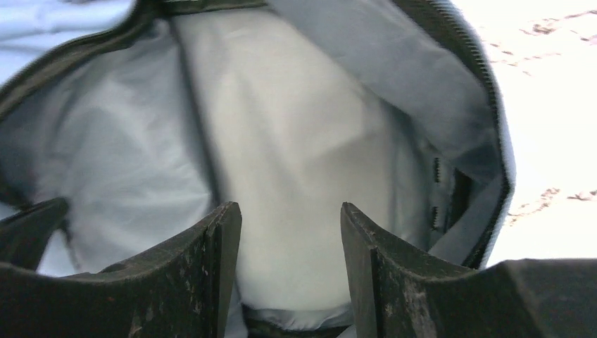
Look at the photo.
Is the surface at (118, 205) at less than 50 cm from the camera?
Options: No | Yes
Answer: Yes
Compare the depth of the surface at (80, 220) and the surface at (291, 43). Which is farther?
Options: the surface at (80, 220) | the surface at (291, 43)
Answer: the surface at (80, 220)
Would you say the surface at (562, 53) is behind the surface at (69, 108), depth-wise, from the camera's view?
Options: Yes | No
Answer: No
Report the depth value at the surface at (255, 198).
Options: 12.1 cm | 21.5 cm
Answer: 21.5 cm
